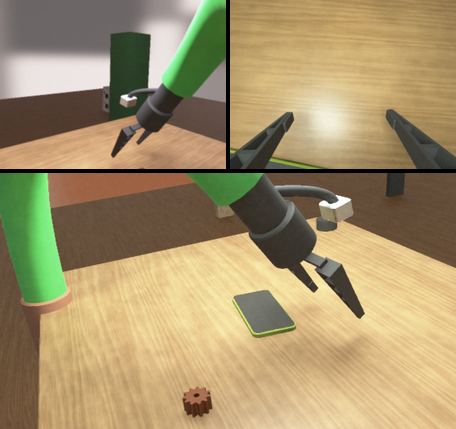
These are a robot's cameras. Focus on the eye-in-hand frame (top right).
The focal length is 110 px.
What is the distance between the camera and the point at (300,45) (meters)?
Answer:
The camera is separated from the point at (300,45) by 0.177 meters.
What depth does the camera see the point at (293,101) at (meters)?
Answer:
Looking through the camera, the point at (293,101) is about 0.155 meters away.
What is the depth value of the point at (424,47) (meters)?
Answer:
The point at (424,47) sits 0.180 meters from the camera.
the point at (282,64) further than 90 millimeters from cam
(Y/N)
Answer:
Y
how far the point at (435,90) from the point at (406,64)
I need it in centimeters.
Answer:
The Euclidean distance from the point at (435,90) to the point at (406,64) measures 5.6 centimeters.
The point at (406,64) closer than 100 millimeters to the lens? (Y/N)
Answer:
N
